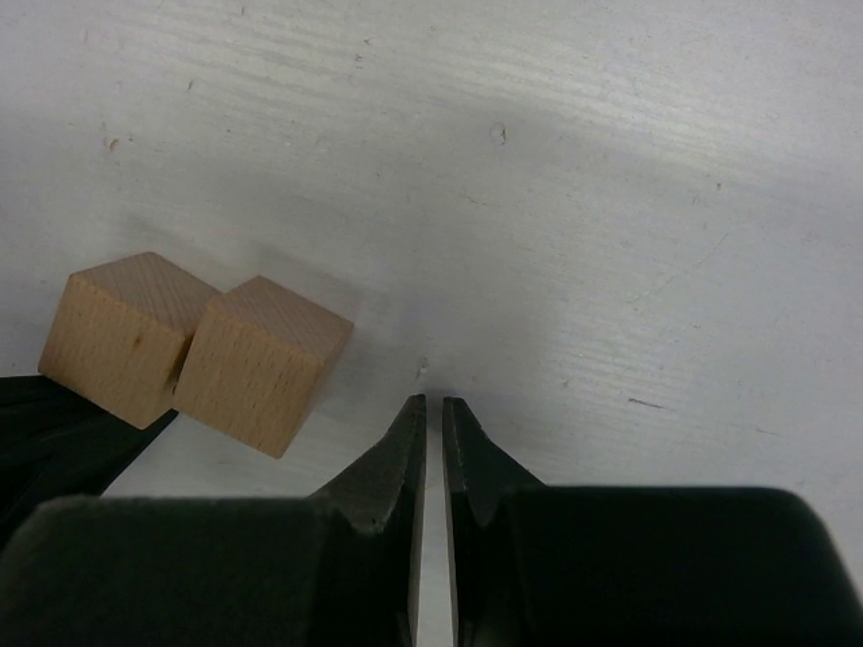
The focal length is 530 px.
is the tan block at x=130, y=313 thinner than 0.01 m across
=> nope
What's the camera's distance to the tan block at x=130, y=313? Report lengths in m. Roughly is fine. Tell me briefly.
=> Looks like 0.12 m.
